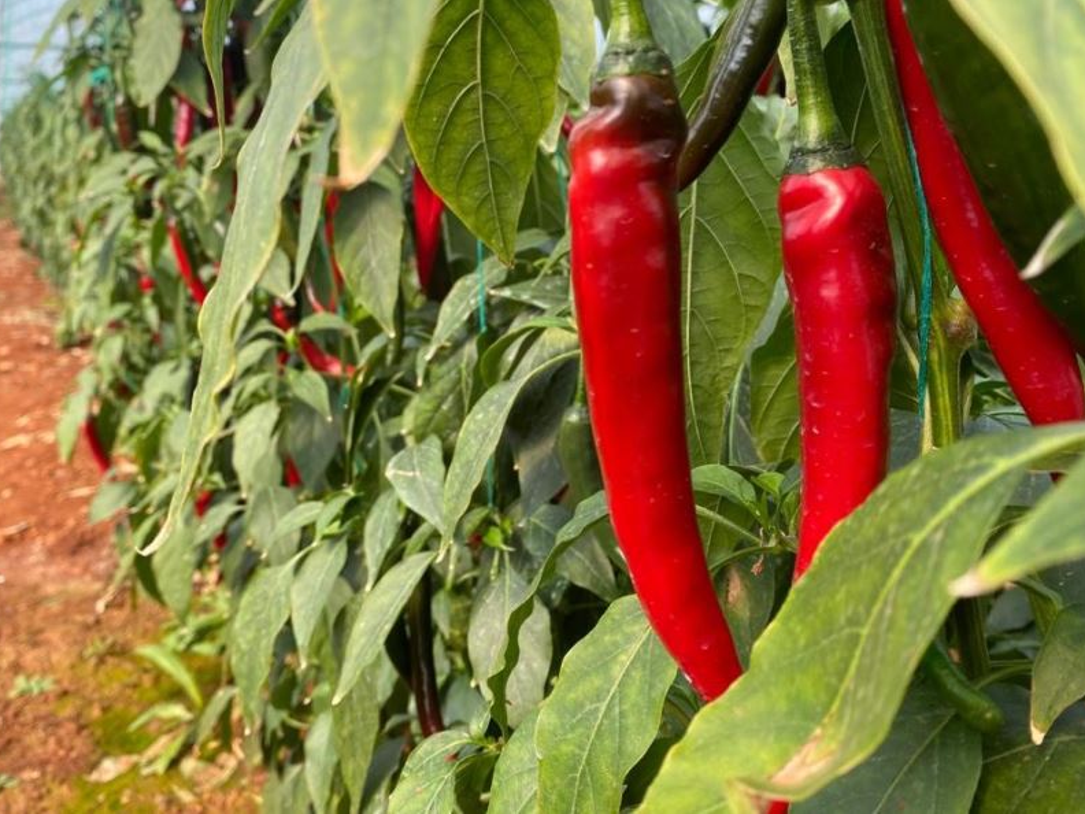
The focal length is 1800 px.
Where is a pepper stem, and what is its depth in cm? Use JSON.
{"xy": [811, 77], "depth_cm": 46.2}
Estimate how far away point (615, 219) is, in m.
0.440
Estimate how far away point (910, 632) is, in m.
0.370
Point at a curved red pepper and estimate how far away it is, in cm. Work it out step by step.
Location: (645, 359)
Opposite edges: (607, 80), (700, 694)
Apparent size = sqrt((700 - 607)^2 + (694 - 80)^2) = 621 px
Physical size ≈ 15.5 cm
Depth = focal length * physical size / apparent size = 1800 * 15.5 / 621 = 44.9 cm
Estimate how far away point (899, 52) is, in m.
0.454
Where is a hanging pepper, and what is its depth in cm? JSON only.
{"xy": [832, 298], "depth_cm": 44.7}
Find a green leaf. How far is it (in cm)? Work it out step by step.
Location: (245, 245)
Opposite edges: (159, 546), (307, 19)
Apparent size = sqrt((307 - 159)^2 + (546 - 19)^2) = 547 px
Physical size ≈ 14.3 cm
Depth = focal length * physical size / apparent size = 1800 * 14.3 / 547 = 47.1 cm
